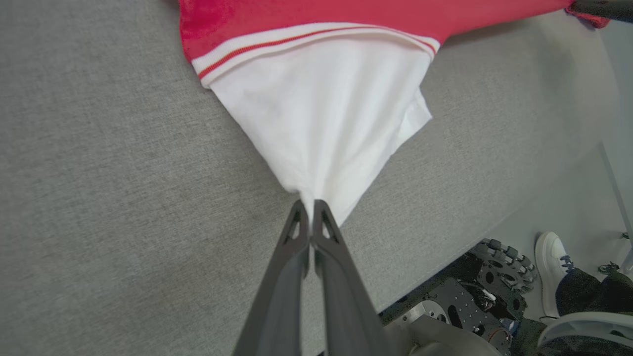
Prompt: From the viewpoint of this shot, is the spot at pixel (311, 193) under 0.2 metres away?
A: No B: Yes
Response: B

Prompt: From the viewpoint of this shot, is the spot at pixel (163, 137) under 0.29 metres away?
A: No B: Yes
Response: B

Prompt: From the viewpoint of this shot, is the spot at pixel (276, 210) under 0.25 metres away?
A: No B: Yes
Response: B

